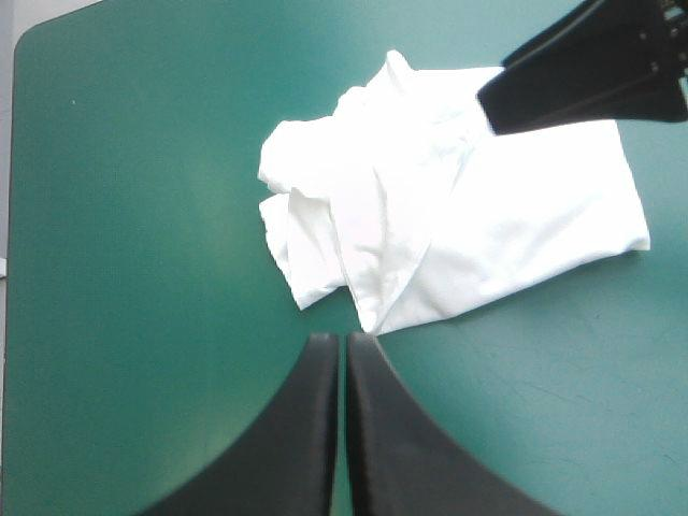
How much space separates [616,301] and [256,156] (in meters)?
0.32

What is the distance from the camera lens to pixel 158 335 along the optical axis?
462mm

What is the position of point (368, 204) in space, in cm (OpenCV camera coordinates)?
(2.2, -2.1, 40.7)

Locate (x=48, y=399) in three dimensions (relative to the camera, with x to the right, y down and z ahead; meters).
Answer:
(-0.254, 0.147, 0.470)

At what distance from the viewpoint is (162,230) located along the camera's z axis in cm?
49.5

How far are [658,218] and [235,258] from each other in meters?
0.33

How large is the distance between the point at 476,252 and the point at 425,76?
17.4 centimetres

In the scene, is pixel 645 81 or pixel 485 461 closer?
pixel 645 81

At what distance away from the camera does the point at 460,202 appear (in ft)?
1.32

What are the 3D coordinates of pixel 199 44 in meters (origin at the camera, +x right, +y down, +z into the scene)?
(-0.146, -0.195, 0.556)

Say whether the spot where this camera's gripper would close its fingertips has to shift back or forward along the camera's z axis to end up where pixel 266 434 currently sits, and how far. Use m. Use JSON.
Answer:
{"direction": "back", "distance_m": 0.043}

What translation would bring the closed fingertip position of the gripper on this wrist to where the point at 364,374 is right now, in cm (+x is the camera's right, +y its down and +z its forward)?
(0.3, -0.6, -2.4)

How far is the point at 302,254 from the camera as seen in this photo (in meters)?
0.43

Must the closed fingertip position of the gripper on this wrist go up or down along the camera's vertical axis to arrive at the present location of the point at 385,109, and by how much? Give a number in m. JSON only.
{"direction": "up", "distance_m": 0.132}

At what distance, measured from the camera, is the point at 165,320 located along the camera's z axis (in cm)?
46.5

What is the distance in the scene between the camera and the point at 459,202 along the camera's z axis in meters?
0.40

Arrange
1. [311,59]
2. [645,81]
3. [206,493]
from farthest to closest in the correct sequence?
[311,59], [645,81], [206,493]

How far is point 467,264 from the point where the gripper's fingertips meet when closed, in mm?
274

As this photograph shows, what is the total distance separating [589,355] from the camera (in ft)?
1.23

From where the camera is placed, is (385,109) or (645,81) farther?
(385,109)

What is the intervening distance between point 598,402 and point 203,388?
0.30 meters

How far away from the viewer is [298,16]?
0.54m

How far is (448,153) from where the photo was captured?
413mm

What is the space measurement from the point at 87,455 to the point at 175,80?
0.36 m

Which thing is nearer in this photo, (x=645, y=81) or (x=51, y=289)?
(x=645, y=81)

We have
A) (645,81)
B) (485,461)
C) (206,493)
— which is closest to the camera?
(206,493)

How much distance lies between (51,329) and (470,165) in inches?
15.79
